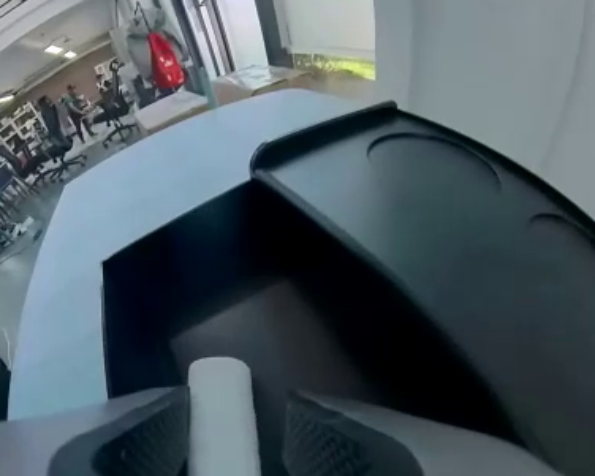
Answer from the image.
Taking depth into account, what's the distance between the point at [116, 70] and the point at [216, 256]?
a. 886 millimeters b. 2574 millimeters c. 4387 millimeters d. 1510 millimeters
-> c
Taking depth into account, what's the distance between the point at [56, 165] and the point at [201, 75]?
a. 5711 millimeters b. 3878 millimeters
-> b
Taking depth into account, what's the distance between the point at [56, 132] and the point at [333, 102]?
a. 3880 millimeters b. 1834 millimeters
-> a
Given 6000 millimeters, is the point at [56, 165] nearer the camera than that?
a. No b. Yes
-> b
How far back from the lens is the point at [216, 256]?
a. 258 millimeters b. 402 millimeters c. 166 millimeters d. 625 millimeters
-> c
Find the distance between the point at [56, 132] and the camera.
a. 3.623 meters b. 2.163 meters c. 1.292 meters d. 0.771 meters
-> b
